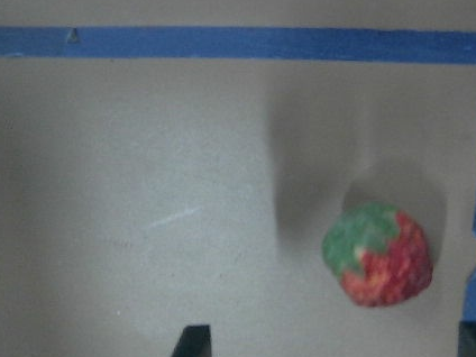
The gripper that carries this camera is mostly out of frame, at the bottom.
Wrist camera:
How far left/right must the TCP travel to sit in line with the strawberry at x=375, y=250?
Seen from the wrist camera, the strawberry at x=375, y=250 is offset from the fingertips by 1.2 centimeters to the right.
